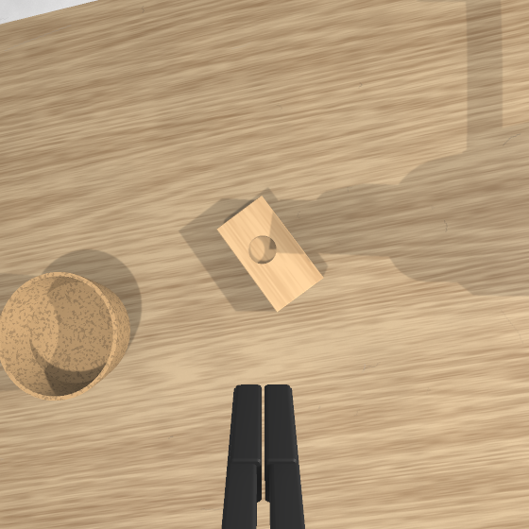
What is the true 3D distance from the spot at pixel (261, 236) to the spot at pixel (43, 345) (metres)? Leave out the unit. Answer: 0.175
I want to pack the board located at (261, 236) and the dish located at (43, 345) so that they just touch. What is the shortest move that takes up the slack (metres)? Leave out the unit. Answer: 0.085
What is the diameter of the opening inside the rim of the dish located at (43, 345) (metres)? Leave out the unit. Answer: 0.078
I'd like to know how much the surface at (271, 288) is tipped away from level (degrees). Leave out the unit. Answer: 0
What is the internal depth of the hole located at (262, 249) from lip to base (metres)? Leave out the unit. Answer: 0.004
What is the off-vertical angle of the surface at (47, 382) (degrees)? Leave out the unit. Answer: 10
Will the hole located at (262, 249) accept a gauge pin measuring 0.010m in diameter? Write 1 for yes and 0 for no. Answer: 1
